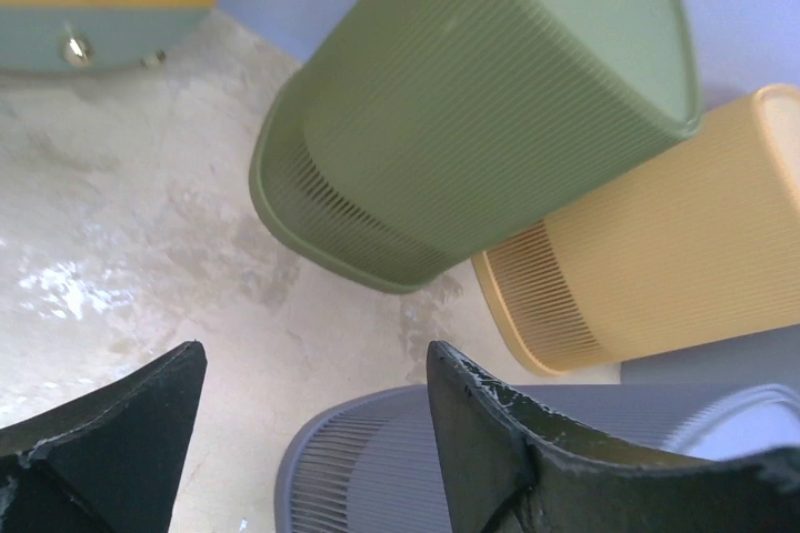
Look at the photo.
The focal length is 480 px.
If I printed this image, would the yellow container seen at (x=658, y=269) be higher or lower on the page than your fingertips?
higher
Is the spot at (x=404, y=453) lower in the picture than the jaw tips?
yes
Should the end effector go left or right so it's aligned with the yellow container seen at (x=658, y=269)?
right
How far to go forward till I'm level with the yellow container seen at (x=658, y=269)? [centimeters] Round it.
21
